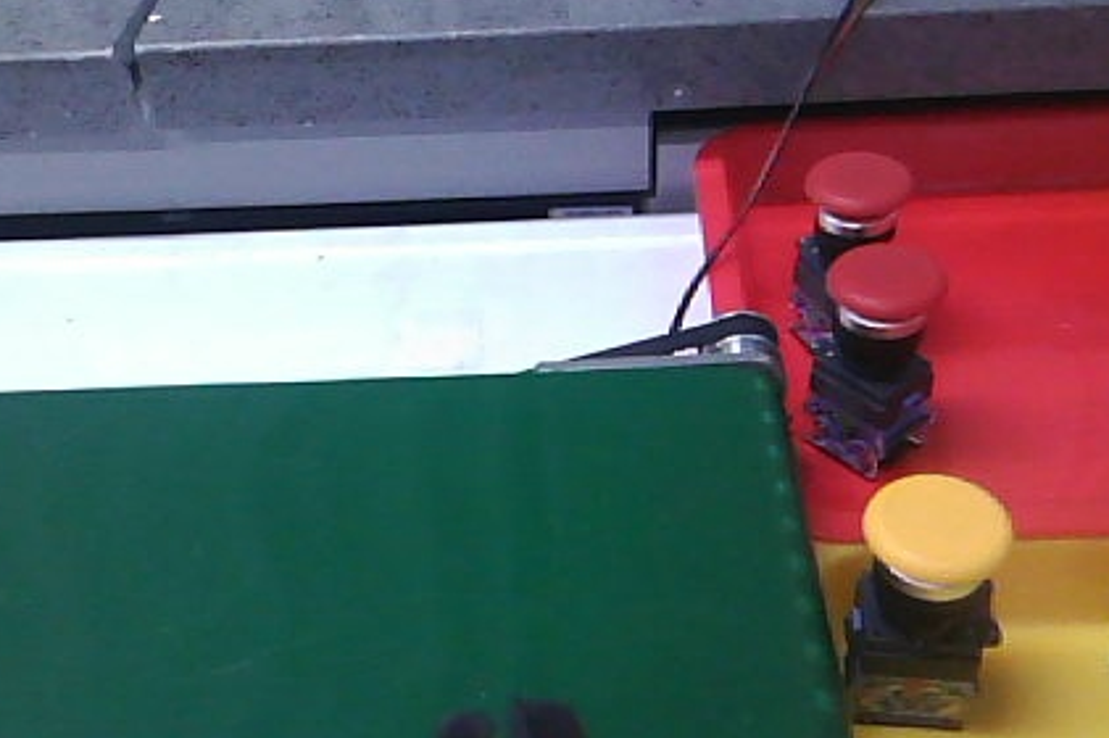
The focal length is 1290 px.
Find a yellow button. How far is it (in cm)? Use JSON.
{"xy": [936, 528], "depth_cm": 34.1}
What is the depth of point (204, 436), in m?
0.40
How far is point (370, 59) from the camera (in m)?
0.54
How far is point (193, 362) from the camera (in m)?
0.55
